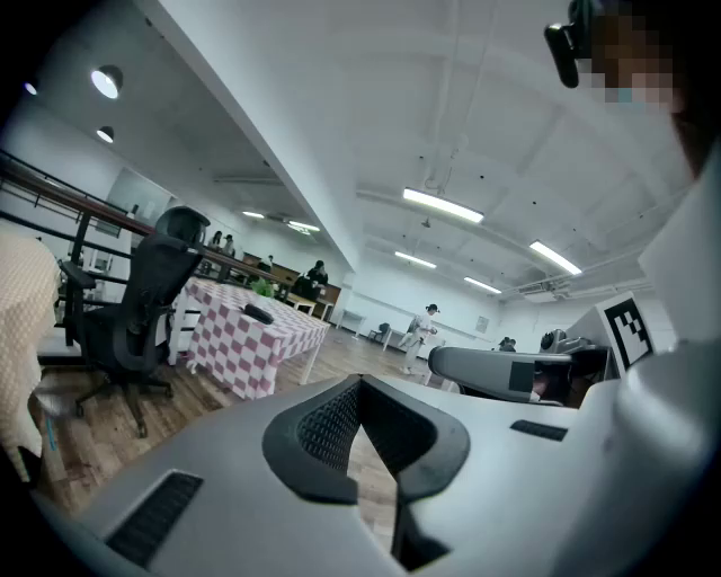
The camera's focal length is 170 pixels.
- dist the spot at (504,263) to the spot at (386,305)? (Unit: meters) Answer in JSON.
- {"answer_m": 3.773}
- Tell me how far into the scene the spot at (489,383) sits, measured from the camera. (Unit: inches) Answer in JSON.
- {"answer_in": 3.3}
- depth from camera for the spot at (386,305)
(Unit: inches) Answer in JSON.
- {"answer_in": 222.9}
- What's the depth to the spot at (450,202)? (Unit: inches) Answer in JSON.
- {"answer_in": 81.2}
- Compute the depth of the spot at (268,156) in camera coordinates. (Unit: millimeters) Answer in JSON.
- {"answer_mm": 1408}
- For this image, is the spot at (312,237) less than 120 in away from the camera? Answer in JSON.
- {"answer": false}
